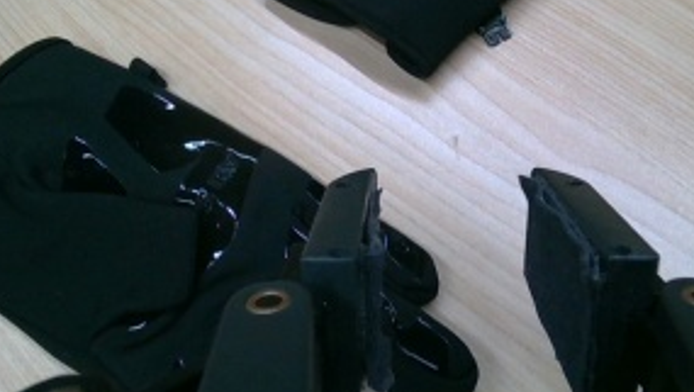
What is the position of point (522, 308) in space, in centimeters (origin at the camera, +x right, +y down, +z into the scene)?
(6.0, 3.8, 17.6)

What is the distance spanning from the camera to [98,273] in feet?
0.63

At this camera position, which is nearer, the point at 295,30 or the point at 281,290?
the point at 281,290

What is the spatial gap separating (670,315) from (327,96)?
17.2 cm

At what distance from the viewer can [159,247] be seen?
190mm

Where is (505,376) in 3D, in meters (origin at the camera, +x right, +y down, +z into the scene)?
(0.052, 0.059, 0.170)

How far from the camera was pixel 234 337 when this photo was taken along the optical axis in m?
0.06

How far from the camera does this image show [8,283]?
196mm

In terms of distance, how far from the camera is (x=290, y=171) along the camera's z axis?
0.20 m

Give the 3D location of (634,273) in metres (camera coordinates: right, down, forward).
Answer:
(0.038, 0.010, 0.066)

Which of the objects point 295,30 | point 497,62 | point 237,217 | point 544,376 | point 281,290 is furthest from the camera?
point 295,30

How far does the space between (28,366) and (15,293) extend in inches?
1.00

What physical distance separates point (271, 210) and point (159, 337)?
0.178 ft

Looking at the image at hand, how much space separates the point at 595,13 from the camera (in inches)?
8.32

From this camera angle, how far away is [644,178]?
0.604ft

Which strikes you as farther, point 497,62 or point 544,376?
point 497,62

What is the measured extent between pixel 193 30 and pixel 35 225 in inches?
3.97

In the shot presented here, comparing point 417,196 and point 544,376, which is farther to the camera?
point 417,196

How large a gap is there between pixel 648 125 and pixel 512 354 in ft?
0.34

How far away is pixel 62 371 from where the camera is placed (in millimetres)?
192

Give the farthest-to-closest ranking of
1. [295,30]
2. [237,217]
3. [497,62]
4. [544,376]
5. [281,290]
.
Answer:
1. [295,30]
2. [497,62]
3. [237,217]
4. [544,376]
5. [281,290]

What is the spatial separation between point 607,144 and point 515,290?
2.66 inches

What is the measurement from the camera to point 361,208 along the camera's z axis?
0.09m
